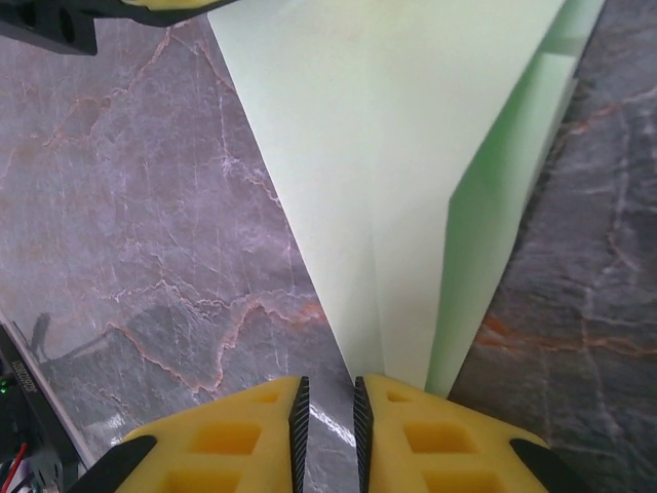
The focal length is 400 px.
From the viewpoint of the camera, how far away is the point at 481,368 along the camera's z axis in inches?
2.98

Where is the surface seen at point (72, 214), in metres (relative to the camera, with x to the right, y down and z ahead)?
(-0.139, -0.015, 0.212)

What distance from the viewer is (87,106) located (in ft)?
0.593

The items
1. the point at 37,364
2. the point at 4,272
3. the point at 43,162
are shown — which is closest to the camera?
the point at 43,162

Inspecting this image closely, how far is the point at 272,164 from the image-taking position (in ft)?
0.348

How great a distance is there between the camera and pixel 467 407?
0.259 ft

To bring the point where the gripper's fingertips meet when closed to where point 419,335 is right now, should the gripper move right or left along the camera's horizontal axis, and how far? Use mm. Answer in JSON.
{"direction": "right", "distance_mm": 18}

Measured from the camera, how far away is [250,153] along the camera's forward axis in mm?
111

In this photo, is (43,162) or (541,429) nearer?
(541,429)

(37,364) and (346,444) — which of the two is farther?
(37,364)

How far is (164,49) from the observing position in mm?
133

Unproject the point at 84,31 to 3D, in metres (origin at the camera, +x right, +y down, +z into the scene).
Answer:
(-0.059, -0.051, 0.095)

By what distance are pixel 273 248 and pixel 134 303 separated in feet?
0.321

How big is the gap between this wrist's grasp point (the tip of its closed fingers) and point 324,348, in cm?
1.2

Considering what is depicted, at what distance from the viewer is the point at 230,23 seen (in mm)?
109

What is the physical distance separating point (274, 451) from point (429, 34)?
0.076 metres

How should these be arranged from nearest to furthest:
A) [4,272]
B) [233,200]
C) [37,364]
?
[233,200] < [37,364] < [4,272]

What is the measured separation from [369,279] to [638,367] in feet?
0.163

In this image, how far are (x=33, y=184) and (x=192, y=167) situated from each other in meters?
0.189

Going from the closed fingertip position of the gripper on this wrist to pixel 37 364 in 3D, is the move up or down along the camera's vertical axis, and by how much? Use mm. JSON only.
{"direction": "down", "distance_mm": 58}

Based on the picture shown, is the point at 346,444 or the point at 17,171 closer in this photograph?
the point at 346,444

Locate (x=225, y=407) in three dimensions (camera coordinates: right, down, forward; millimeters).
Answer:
(-20, 30, 73)

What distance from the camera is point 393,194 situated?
8.3 cm

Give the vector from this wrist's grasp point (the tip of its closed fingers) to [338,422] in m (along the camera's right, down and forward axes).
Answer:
(0.001, 0.011, 0.009)

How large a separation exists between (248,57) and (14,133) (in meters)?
0.247

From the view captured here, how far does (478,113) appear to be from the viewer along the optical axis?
70 millimetres
